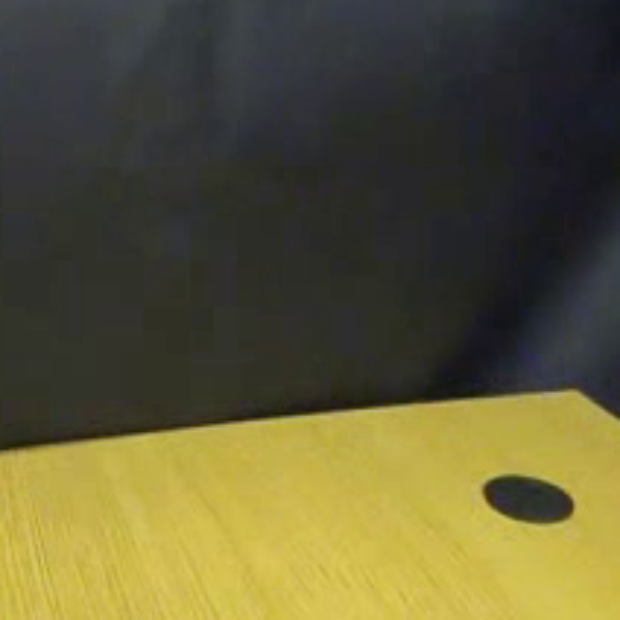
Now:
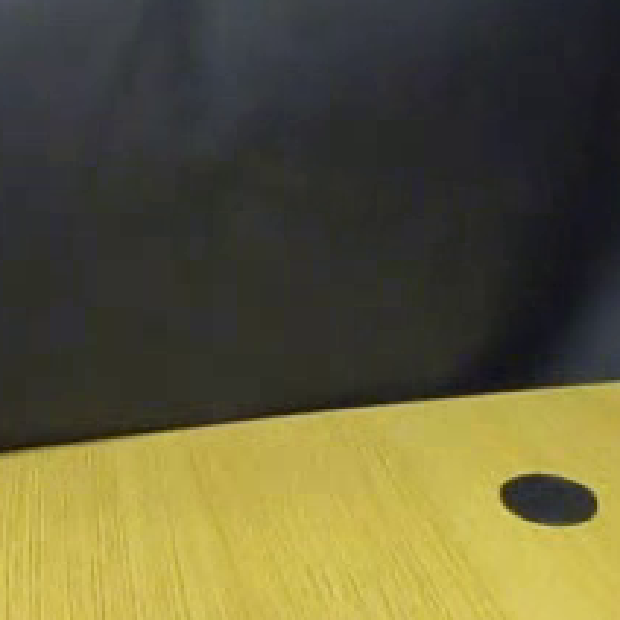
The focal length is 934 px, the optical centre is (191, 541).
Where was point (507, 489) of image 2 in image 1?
[488, 490]
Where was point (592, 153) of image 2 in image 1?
[557, 175]
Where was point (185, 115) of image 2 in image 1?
[196, 121]
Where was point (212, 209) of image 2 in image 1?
[212, 214]
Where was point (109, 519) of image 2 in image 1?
[111, 517]
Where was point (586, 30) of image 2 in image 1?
[563, 60]
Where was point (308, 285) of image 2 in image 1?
[294, 291]
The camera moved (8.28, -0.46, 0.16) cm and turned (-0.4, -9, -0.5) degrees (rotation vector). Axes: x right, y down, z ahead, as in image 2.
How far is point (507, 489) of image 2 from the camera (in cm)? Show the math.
In image 1: (488, 490)
Lens distortion: too large to triangulate
Estimated depth ≈ 51.1 cm
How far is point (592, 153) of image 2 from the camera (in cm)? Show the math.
In image 1: (557, 175)
Lens distortion: too large to triangulate
Estimated depth ≈ 52.0 cm
